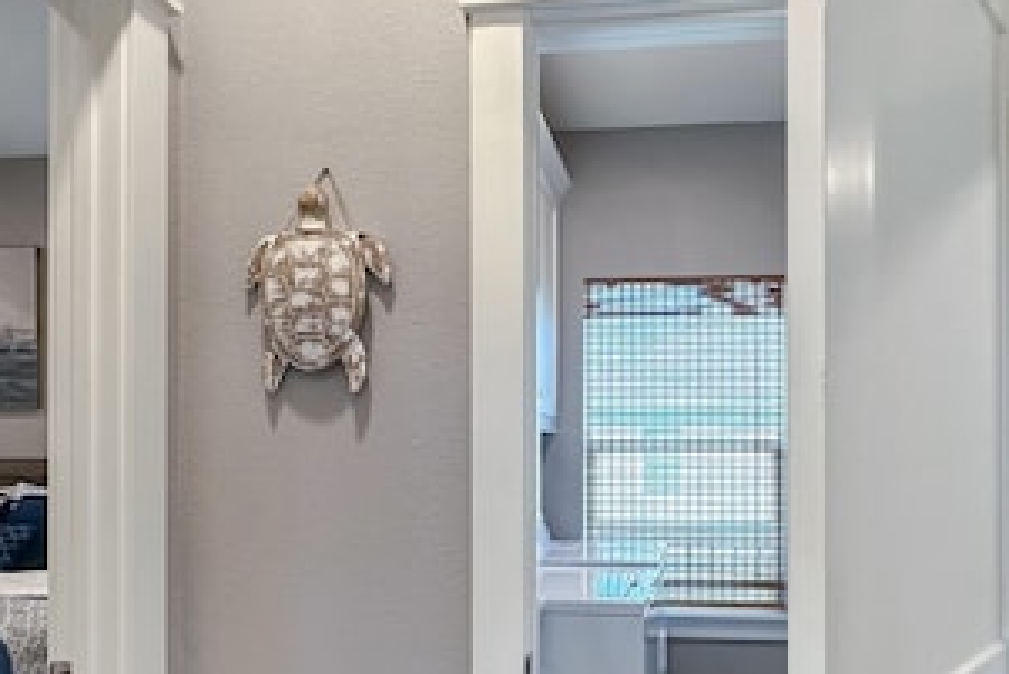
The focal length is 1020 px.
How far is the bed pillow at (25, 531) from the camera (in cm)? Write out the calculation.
Endpoints: (22, 493), (22, 571)
Actual size ≈ 32.4 cm
Apparent size = 571 - 493 = 78 px
Depth = focal length * actual size / apparent size = 1020 * 32.4 / 78 = 423.7 cm
